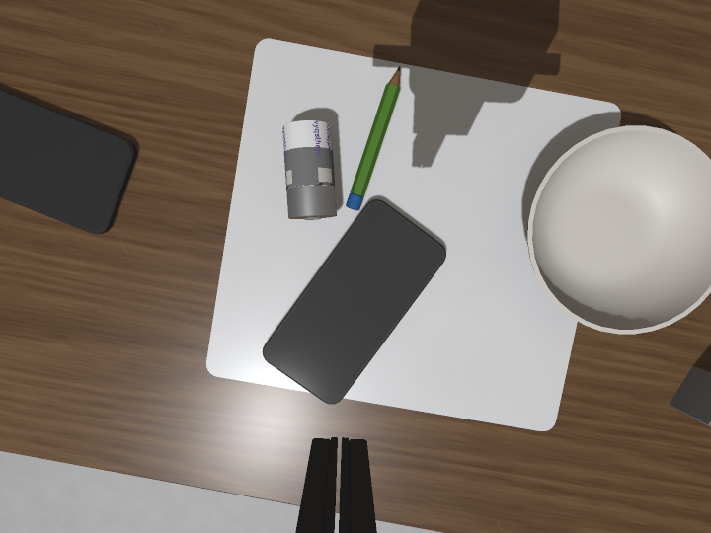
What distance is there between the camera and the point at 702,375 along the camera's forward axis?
0.964ft

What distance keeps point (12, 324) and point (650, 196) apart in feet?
1.550

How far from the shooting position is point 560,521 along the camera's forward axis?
12.29 inches

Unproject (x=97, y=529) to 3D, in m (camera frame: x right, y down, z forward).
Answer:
(-0.719, 0.733, 1.127)

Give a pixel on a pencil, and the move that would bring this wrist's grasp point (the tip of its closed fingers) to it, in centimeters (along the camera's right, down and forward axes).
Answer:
[374, 142], offset (1.7, -13.3, 18.9)

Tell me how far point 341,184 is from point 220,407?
7.44 inches

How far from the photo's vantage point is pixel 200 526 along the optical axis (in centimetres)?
112.9

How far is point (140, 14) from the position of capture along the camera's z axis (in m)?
0.285

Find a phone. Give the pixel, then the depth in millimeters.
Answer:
(355, 302), 291 millimeters

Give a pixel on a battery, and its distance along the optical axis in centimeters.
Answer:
(309, 170), 26.0 centimeters

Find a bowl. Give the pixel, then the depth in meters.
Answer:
(624,230), 0.293 meters

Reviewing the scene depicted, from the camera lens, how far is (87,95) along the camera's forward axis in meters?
0.288

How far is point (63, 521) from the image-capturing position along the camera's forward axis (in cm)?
112.5

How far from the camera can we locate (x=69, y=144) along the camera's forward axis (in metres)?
0.282

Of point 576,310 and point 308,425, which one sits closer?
point 576,310

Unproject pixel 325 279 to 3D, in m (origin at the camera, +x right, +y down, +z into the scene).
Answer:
(-0.022, 0.010, 0.289)

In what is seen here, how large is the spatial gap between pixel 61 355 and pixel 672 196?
0.455 metres

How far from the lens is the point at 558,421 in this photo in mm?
307

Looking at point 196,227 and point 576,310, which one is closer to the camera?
point 576,310

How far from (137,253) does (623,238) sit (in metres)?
0.354

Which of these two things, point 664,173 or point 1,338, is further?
point 1,338
